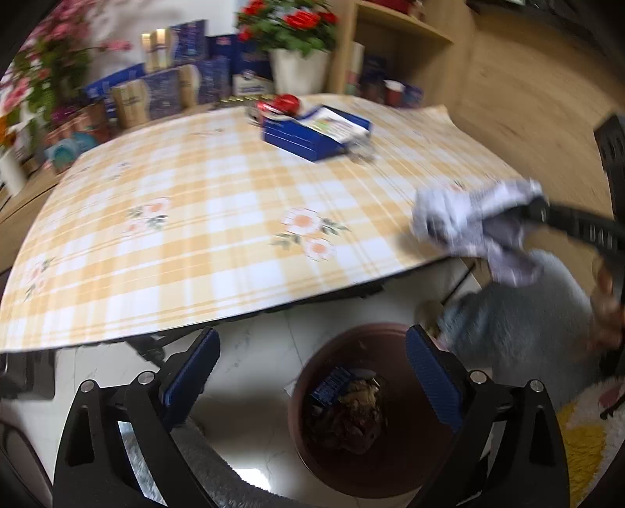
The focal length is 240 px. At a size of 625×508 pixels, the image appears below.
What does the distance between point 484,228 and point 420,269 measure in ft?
0.26

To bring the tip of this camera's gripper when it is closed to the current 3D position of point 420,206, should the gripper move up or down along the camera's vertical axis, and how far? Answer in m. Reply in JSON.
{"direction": "up", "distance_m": 0.076}

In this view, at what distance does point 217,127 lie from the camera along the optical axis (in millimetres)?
404

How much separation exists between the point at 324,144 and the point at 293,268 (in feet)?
0.66

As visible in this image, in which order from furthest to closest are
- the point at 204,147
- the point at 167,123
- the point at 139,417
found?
the point at 167,123, the point at 204,147, the point at 139,417

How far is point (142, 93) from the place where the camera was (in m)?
0.48

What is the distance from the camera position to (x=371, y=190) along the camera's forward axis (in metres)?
0.28

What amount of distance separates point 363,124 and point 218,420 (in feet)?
2.42

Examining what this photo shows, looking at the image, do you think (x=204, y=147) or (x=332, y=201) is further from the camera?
(x=204, y=147)

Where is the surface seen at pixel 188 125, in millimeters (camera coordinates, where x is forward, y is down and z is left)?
(418, -294, 268)

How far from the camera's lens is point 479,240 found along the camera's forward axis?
176 millimetres

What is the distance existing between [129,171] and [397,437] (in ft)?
2.25

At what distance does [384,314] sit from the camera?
737mm

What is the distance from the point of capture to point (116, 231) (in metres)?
0.21

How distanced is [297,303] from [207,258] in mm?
88

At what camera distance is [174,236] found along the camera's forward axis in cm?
20.9

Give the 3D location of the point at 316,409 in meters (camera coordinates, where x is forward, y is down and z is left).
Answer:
(0.376, 0.271, -0.011)

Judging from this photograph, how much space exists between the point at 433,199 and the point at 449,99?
0.88 m

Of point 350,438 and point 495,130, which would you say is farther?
point 495,130

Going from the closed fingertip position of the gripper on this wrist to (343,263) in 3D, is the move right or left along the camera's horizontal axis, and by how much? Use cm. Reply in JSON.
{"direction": "right", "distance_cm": 2.8}

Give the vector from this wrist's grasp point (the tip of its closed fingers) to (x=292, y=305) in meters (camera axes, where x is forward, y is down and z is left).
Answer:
(0.052, 0.001, 0.014)

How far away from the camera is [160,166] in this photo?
298mm

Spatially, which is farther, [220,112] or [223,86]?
[223,86]

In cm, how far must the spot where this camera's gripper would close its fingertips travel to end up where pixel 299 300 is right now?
5.1

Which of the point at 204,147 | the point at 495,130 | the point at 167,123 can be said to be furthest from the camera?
the point at 495,130

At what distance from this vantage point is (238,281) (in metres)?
0.18

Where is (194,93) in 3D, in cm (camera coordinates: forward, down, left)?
(59.9, -56.0, 39.2)
